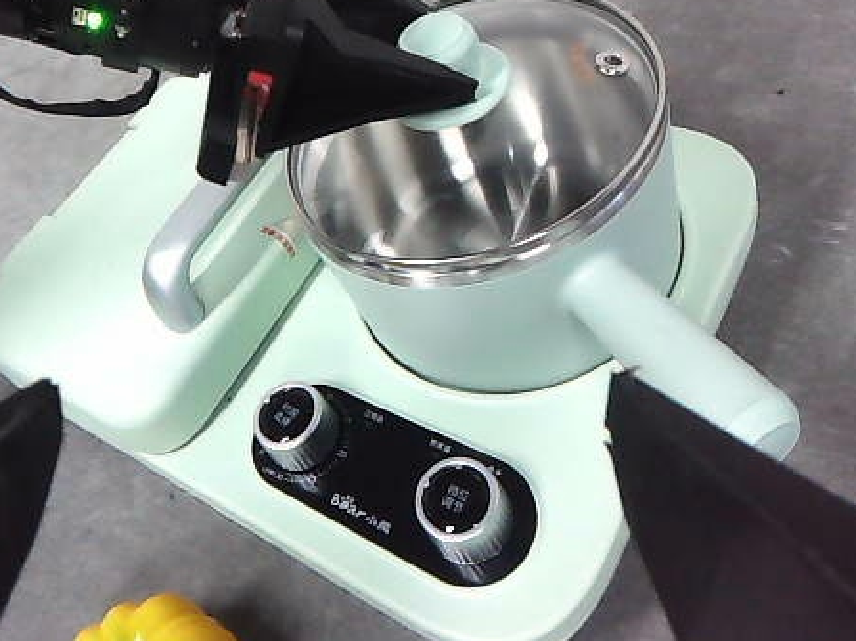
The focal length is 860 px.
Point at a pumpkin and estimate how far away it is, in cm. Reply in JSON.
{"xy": [156, 632], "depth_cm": 35.6}
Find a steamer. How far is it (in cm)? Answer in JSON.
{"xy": [510, 297], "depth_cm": 31.2}
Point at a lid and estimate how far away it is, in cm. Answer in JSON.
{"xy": [567, 67], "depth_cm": 35.0}
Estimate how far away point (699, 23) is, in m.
0.534
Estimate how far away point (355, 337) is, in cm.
40.9
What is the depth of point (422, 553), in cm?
32.6
